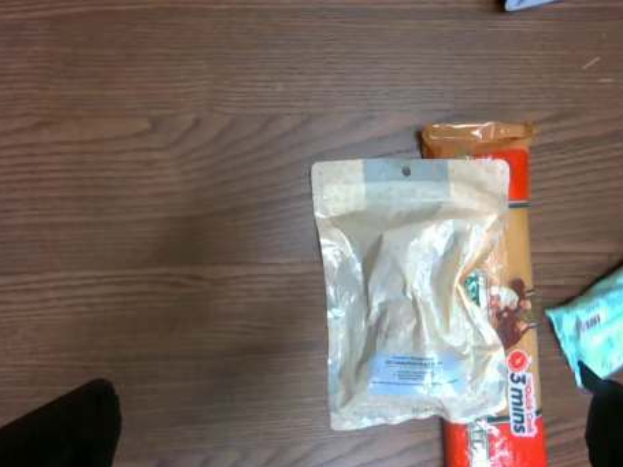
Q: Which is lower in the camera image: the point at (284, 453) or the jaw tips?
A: The point at (284, 453).
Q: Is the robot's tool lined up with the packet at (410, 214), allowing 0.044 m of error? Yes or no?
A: No.
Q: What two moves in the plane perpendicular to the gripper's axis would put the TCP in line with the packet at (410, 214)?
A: Right 0.052 m and down 0.066 m.
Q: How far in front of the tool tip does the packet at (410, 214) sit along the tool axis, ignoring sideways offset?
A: 0.276 m.
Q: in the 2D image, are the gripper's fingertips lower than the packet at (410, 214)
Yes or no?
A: Yes.
